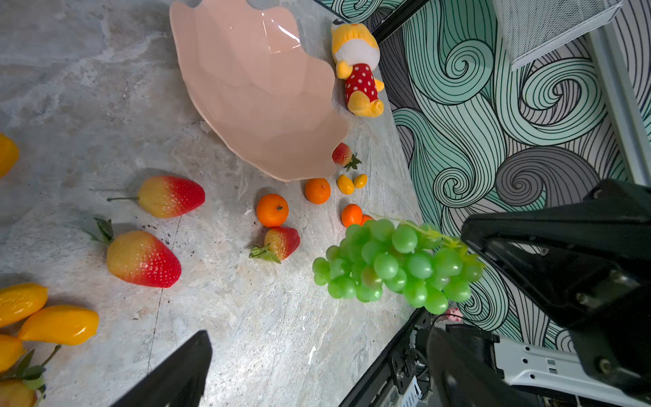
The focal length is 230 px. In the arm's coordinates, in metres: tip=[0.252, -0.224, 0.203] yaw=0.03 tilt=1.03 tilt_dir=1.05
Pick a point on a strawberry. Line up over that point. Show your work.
Strawberry: pixel (281, 238)
Where the gripper would land: (191, 317)
Offset right in the picture ~ 0.081 m
Offset up in the picture ~ 0.083 m
Picture right, in the arm's axes = (cos(yaw), sin(yaw)) = (cos(0.03), sin(0.03)) = (1.000, 0.030)
Picture up, in the arm's axes = (-sin(yaw), cos(yaw)) = (-0.030, 1.000)
Move = offset right * picture right + offset up * picture up = 0.081 * (1.000, 0.030) + 0.083 * (-0.030, 1.000) = (0.079, 0.085) m
Target = tip + move = (0.252, -0.224) + (0.079, 0.085) = (0.331, -0.139) m
Length of the move = sqrt(0.079**2 + 0.085**2) = 0.116 m
Lined up before the move (within 0.02 m)? 0.116 >= 0.02, so no
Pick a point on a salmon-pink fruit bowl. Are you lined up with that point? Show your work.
Salmon-pink fruit bowl: pixel (258, 86)
Where the gripper would land: (191, 317)
Offset right in the picture ~ 0.039 m
Offset up in the picture ~ 0.300 m
Picture right, in the arm's axes = (cos(yaw), sin(yaw)) = (cos(0.03), sin(0.03)) = (1.000, 0.030)
Picture up, in the arm's axes = (-sin(yaw), cos(yaw)) = (-0.030, 1.000)
Move = offset right * picture right + offset up * picture up = 0.039 * (1.000, 0.030) + 0.300 * (-0.030, 1.000) = (0.030, 0.301) m
Target = tip + move = (0.252, -0.224) + (0.030, 0.301) = (0.282, 0.077) m
Length of the move = sqrt(0.030**2 + 0.301**2) = 0.302 m
Lined up (within 0.02 m)? 0.302 >= 0.02, so no
